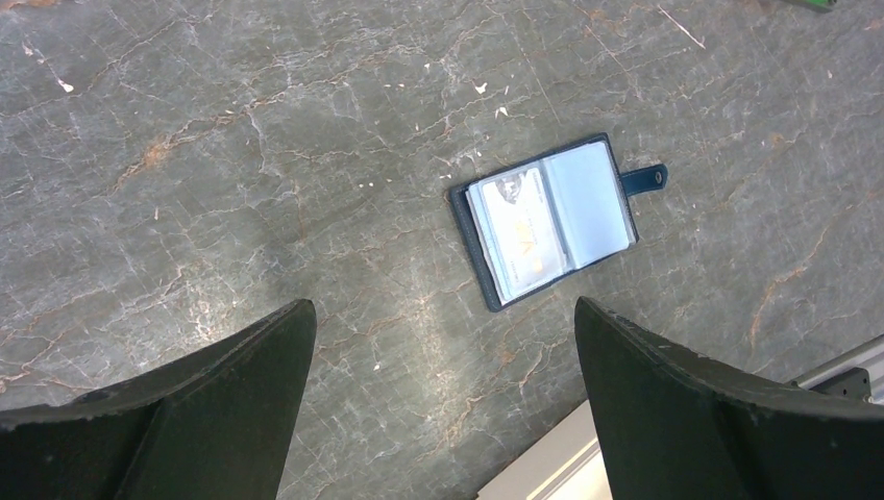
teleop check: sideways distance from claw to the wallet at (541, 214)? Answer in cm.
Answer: It's 7.8 cm right.
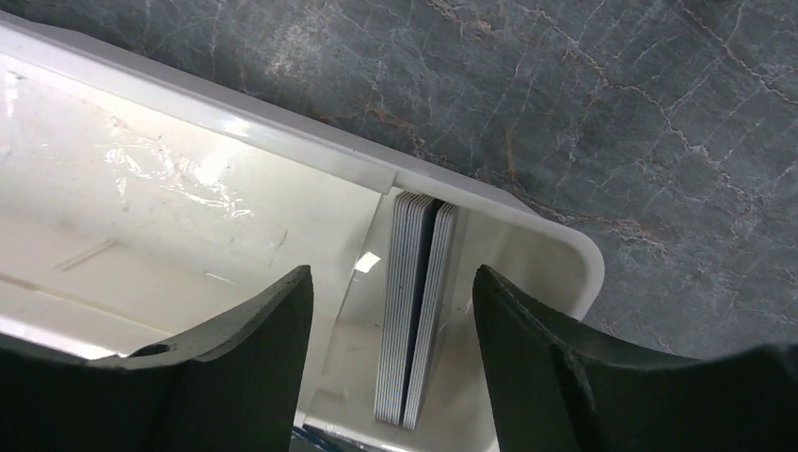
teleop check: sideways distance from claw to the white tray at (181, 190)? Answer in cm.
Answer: It's 9.2 cm left.
